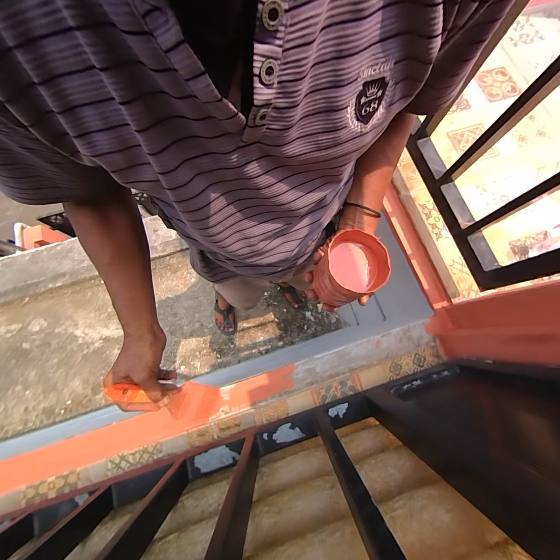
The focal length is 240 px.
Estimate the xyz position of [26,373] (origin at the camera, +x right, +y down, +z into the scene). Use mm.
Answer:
(-1345, 496, 1276)

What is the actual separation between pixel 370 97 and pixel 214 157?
5.53 inches

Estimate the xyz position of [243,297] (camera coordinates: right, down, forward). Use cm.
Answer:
(-11.8, 5.7, 78.1)

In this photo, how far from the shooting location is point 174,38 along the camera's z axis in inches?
5.24

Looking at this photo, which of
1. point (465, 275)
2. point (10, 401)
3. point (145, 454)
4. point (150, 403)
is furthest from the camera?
point (10, 401)

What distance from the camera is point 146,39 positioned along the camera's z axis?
0.14 meters

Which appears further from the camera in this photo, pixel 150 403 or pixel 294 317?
pixel 294 317

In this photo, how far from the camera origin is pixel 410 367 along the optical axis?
515 millimetres

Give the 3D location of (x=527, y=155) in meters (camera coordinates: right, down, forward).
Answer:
(0.655, -0.328, 0.634)

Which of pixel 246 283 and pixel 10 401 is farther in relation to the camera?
pixel 10 401

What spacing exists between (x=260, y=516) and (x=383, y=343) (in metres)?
0.39

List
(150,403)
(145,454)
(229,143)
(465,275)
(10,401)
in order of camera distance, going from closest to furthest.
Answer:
1. (229,143)
2. (150,403)
3. (145,454)
4. (465,275)
5. (10,401)

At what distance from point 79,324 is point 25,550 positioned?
1270 millimetres

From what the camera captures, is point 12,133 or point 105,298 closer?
point 12,133

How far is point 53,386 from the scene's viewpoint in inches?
49.77

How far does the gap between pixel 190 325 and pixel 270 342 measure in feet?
1.50

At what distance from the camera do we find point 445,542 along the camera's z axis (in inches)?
7.76

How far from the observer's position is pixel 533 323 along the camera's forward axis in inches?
13.92

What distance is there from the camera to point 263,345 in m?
1.30

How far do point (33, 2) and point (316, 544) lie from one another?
0.42m

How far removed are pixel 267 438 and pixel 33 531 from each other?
361 mm

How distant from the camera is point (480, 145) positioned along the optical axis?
0.41 metres

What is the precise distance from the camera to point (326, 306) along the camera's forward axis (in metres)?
0.41
